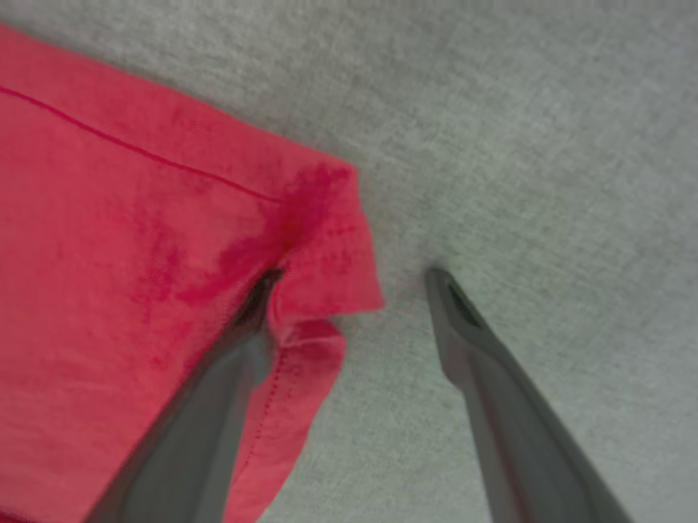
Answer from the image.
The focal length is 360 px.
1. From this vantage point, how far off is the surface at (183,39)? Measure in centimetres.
8.1cm
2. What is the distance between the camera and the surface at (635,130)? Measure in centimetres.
8.8cm
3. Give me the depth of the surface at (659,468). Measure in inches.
5.3in
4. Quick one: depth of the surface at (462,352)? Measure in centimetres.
7.8cm
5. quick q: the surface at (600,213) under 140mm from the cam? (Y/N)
Y
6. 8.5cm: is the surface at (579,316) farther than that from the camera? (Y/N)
Y
